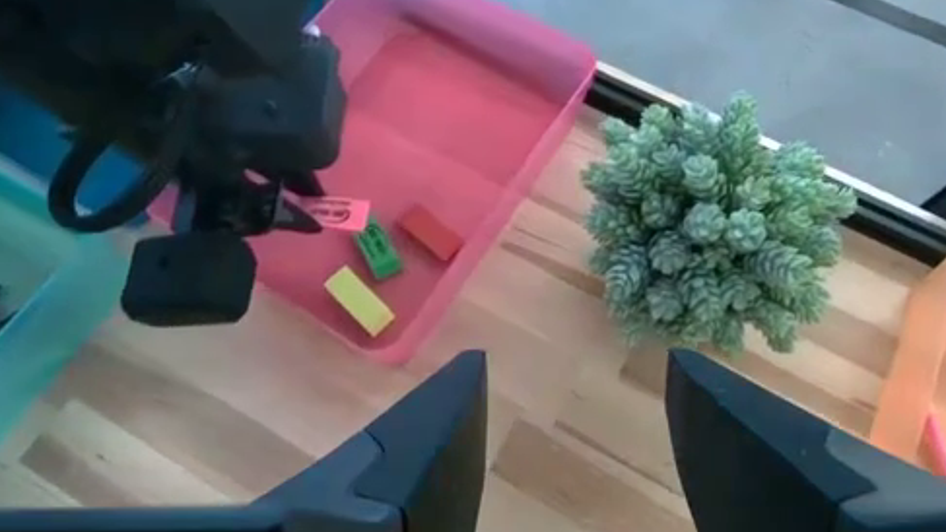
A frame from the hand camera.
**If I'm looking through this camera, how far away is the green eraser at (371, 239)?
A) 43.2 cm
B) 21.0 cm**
A

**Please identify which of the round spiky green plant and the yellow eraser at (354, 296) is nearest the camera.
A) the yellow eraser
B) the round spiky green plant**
B

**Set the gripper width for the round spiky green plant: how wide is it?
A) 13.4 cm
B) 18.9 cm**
A

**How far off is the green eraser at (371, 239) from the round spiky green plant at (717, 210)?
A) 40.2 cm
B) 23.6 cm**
B

